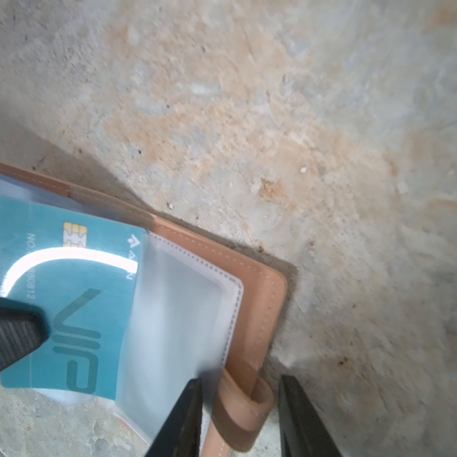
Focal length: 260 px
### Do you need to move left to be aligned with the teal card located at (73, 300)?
Yes.

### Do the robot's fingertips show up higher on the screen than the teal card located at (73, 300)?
No.

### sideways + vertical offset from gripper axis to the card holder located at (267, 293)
Right 0.008 m, then up 0.033 m.

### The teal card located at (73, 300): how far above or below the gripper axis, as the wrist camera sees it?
Up 0.015 m.

